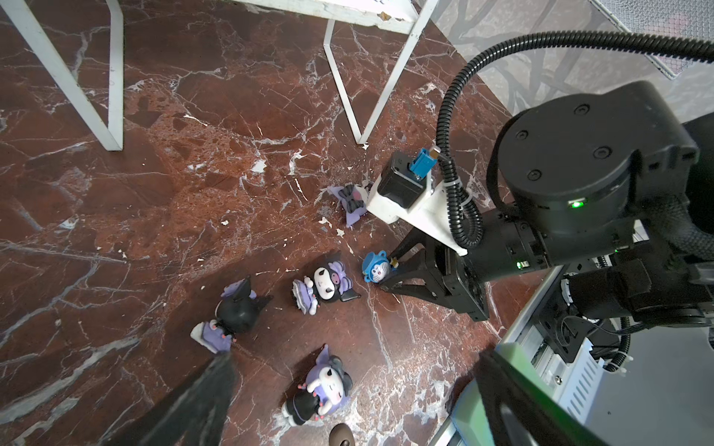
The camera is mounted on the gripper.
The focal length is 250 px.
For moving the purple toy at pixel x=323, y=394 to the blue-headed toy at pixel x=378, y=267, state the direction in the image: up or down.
up

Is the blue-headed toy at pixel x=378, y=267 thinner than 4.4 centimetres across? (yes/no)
yes

